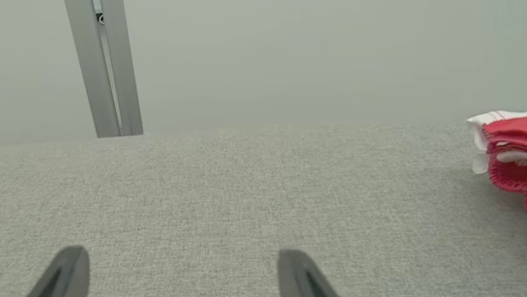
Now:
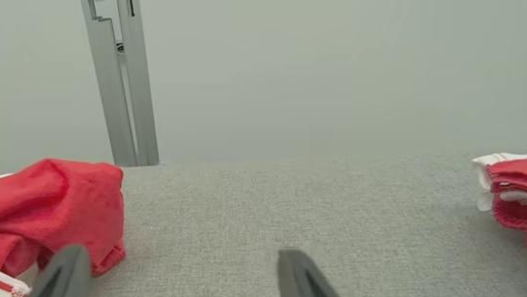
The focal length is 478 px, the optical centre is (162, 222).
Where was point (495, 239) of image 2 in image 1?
[491, 203]
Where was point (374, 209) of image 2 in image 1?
[364, 174]
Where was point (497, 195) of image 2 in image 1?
[493, 157]
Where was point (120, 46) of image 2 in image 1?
[99, 15]
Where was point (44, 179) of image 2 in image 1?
moved
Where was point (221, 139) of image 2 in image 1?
[207, 108]
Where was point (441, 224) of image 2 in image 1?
[434, 189]
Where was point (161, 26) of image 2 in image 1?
out of view
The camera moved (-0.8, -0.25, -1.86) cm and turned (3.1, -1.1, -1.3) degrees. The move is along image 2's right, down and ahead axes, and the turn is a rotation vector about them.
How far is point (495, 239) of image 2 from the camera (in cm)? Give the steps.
Same point in image 1: (491, 203)
Lens distortion: too large to triangulate
Depth: about 29.9 cm
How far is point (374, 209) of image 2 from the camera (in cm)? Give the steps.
Same point in image 1: (364, 174)
Lens distortion: small
Corrected for the turn = (364, 174) rotated by (-3.1, 1.1, 1.3) degrees = (375, 204)
Parallax in y = 204 - 209 = -5 px, too small to triangulate
Depth: about 34.4 cm
